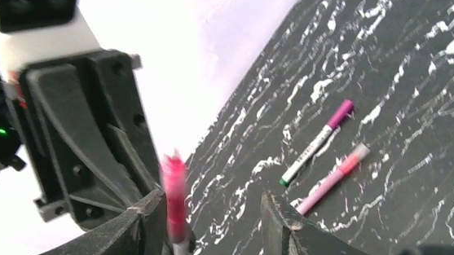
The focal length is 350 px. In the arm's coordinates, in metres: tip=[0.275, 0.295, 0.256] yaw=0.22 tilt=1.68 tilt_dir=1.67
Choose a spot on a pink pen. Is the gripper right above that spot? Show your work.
Pink pen: pixel (360, 152)
Going straight down, the gripper lands at: (211, 197)
Gap right in the picture ~ 0.000 m
Gap up in the picture ~ 0.204 m
Picture right, in the arm's axes = (cos(yaw), sin(yaw)) = (cos(0.22), sin(0.22)) = (0.976, 0.218)
Picture up, in the arm's axes = (-sin(yaw), cos(yaw)) = (-0.218, 0.976)
Move = gap right * picture right + gap up * picture up = 0.000 * (0.976, 0.218) + 0.204 * (-0.218, 0.976) = (-0.044, 0.199) m
Goal = tip + move = (0.275, 0.295) + (-0.044, 0.199) = (0.231, 0.494) m
Distance to move = sqrt((-0.044)**2 + 0.199**2) = 0.204 m
Lined up (within 0.02 m)? 0.204 >= 0.02, so no
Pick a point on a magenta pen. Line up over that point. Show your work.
Magenta pen: pixel (346, 107)
Going straight down, the gripper lands at: (211, 197)
Gap right in the picture ~ 0.008 m
Gap up in the picture ~ 0.283 m
Picture right, in the arm's axes = (cos(yaw), sin(yaw)) = (cos(0.22), sin(0.22)) = (0.976, 0.218)
Picture up, in the arm's axes = (-sin(yaw), cos(yaw)) = (-0.218, 0.976)
Move = gap right * picture right + gap up * picture up = 0.008 * (0.976, 0.218) + 0.283 * (-0.218, 0.976) = (-0.054, 0.278) m
Goal = tip + move = (0.275, 0.295) + (-0.054, 0.278) = (0.221, 0.573) m
Distance to move = sqrt((-0.054)**2 + 0.278**2) = 0.283 m
Lined up to begin with (within 0.02 m)? 0.283 >= 0.02, so no
